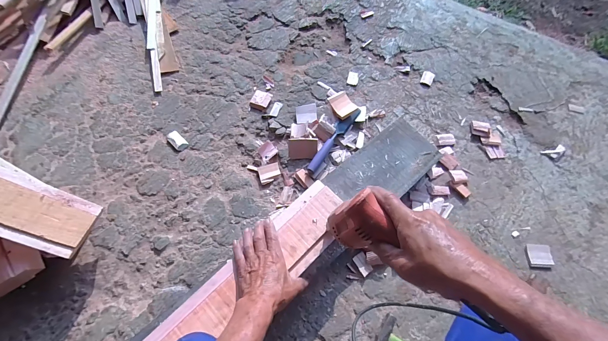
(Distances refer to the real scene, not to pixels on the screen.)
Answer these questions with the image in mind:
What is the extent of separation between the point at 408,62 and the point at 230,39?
57.2 cm

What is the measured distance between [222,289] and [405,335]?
0.396 metres

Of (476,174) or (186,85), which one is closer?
(476,174)

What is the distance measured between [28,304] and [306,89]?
2.667 ft

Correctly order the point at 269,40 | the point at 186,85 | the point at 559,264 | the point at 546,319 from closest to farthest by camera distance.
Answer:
the point at 546,319, the point at 559,264, the point at 186,85, the point at 269,40

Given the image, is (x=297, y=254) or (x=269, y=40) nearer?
(x=297, y=254)

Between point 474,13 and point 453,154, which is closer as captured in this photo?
point 453,154

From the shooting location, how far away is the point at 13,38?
0.823 m

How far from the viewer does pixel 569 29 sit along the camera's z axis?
3.640 feet

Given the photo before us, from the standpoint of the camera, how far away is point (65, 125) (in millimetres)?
750

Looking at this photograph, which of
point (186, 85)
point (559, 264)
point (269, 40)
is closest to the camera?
point (559, 264)

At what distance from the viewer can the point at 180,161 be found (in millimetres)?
734

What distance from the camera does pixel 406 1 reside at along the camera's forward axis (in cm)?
98.3

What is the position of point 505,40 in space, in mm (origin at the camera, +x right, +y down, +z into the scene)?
(663, -427, 930)

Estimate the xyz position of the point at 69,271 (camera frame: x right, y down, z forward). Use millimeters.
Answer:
(-504, 217, 609)

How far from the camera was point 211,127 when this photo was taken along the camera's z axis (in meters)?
0.778

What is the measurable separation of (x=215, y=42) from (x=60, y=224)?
25.76 inches

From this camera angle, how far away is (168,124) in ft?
2.535

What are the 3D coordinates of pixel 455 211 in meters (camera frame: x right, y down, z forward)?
(0.377, 0.103, 0.706)

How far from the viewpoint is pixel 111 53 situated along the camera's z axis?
85.1 centimetres

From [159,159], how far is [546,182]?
1015 mm

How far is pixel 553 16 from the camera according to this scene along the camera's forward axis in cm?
114.3

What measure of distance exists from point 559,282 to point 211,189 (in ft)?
2.790
